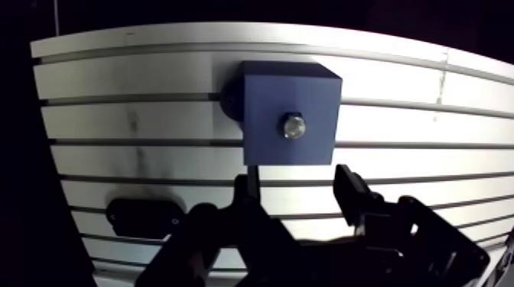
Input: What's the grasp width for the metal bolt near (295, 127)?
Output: 0.7 inches
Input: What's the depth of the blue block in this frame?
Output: 8.3 inches
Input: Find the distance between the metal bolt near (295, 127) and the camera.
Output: 8.6 inches
